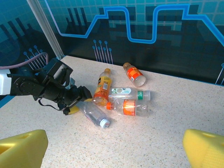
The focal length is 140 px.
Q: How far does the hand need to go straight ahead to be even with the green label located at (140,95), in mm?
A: 378
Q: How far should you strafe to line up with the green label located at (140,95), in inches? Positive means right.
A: 4.1
